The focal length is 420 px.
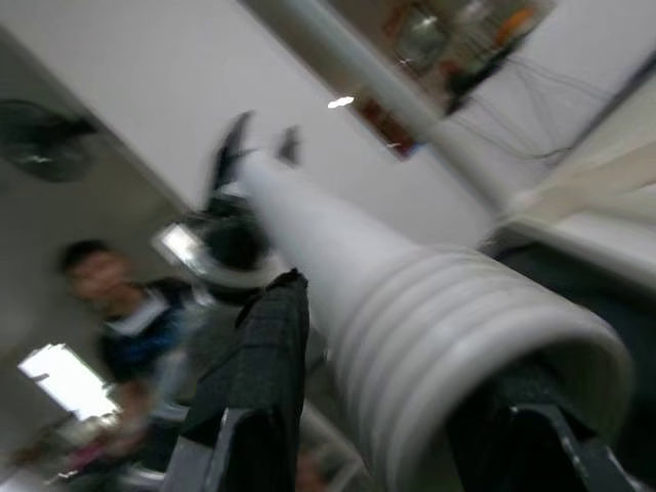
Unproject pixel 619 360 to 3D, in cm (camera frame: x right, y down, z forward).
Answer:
(4.8, 1.9, 6.6)

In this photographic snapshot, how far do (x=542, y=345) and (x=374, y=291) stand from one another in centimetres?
3.0

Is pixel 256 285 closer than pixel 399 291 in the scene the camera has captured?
No

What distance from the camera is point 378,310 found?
2.97 inches

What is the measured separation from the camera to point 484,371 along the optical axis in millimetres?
60

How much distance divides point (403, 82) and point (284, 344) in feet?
1.717

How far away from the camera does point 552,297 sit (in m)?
0.068

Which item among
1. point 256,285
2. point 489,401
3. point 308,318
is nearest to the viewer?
point 489,401

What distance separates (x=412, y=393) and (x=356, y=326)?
0.064 feet

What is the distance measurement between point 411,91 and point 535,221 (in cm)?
23.5

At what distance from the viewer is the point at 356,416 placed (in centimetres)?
7.4

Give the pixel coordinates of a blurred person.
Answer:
(128, 306)

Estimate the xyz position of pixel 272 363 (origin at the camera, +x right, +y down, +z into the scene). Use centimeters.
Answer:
(-0.8, 1.9, 6.5)

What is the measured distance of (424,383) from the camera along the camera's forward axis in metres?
0.062

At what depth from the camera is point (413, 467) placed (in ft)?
0.207

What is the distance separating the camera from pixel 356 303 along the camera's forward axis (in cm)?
8.3

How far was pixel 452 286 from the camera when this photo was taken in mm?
70
